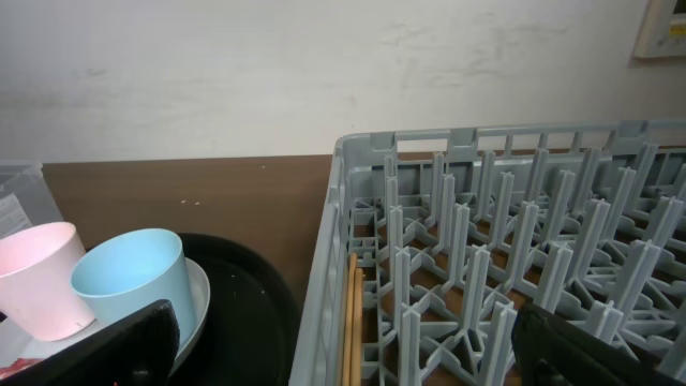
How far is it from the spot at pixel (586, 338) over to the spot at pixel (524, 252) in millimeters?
249 mm
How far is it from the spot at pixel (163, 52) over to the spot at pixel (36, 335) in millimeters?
463 mm
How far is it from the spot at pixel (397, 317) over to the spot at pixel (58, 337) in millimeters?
286 mm
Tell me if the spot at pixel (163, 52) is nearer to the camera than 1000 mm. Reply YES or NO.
YES
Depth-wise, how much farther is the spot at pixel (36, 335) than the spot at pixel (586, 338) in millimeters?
216 mm
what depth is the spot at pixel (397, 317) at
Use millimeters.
269 mm
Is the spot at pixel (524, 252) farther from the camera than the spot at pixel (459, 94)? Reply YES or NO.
NO
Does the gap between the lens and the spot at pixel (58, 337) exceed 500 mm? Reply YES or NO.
NO
